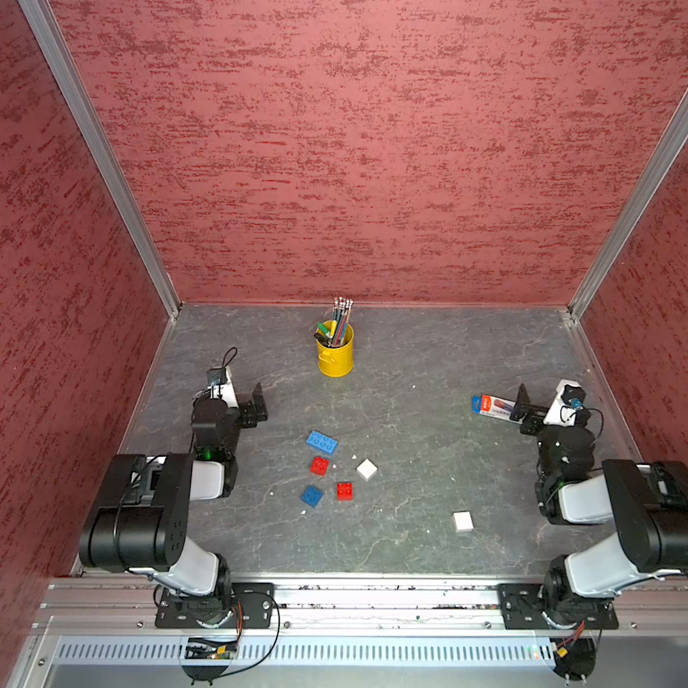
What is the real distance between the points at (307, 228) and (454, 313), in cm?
48.7
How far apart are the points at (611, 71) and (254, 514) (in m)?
1.105
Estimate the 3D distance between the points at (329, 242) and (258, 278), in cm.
25.1
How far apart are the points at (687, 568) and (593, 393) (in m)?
0.657
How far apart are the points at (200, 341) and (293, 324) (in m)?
0.257
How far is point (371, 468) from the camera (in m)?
0.909
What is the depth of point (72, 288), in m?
0.833
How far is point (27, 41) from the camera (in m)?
0.717
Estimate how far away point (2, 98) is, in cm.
66.6
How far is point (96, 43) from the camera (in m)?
0.766
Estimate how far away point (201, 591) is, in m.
0.620
